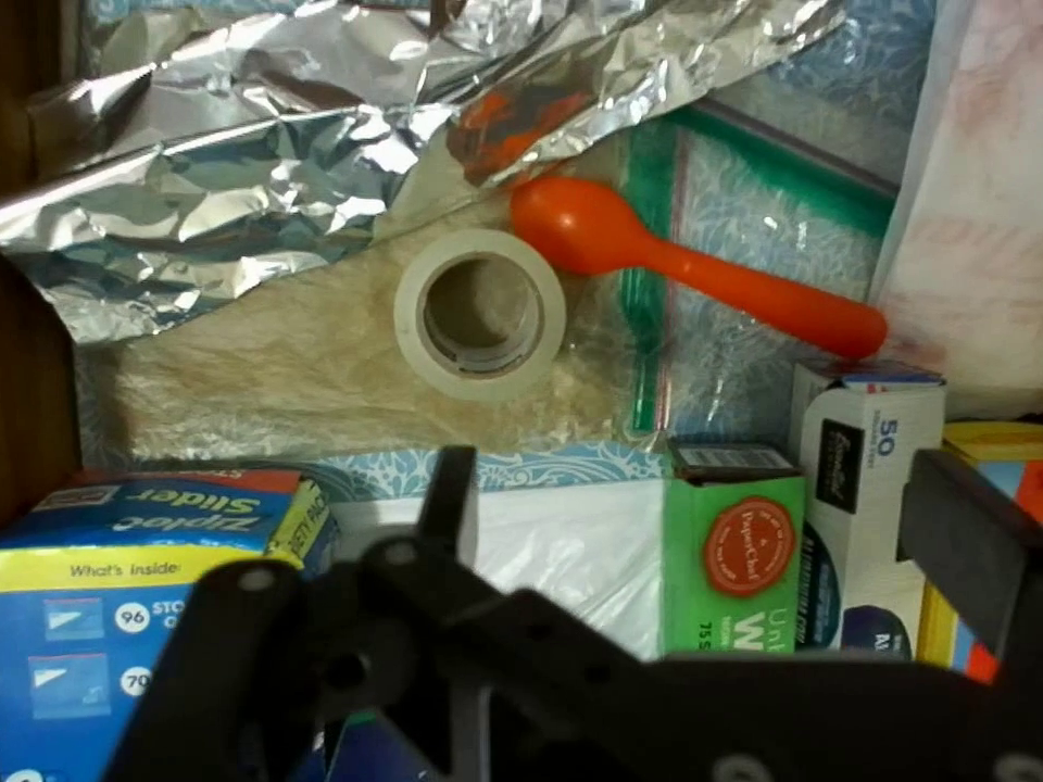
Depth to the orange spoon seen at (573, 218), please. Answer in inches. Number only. 12.0
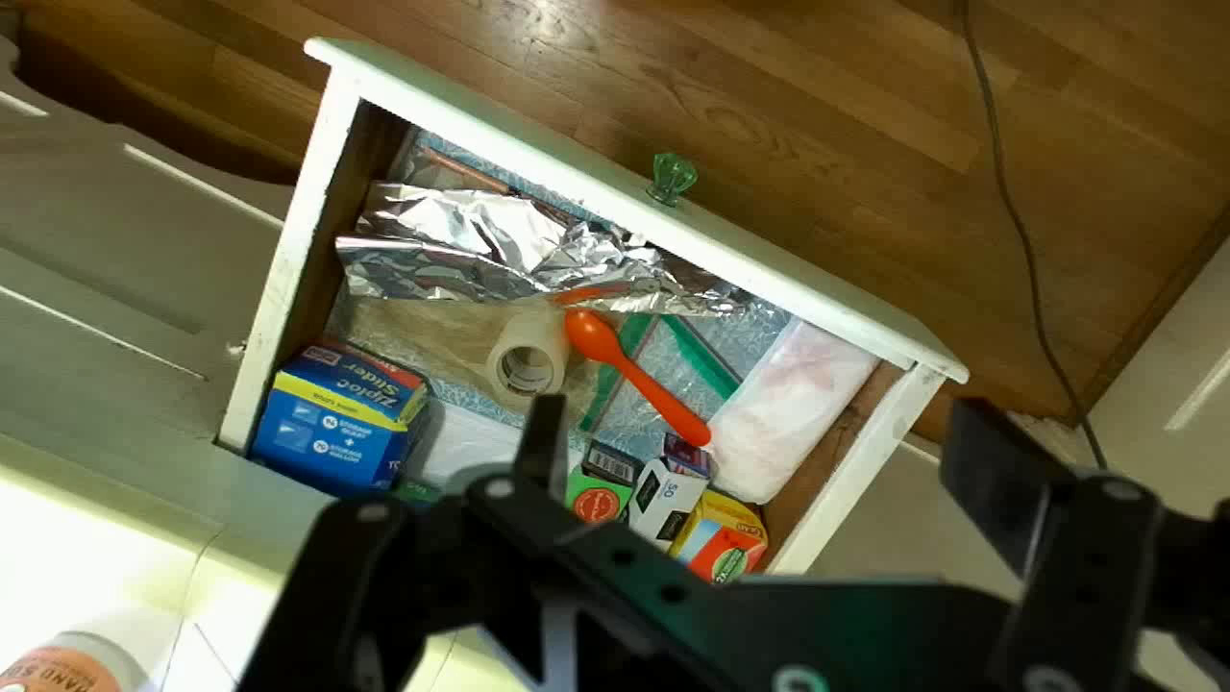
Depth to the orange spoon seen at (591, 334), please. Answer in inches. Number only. 21.5
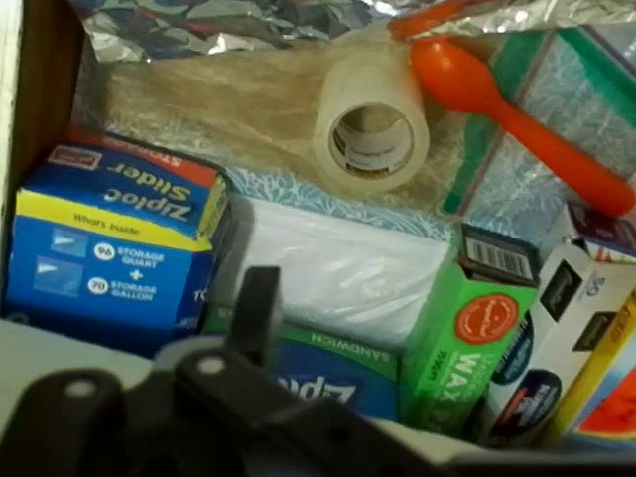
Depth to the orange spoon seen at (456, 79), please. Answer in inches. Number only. 15.0
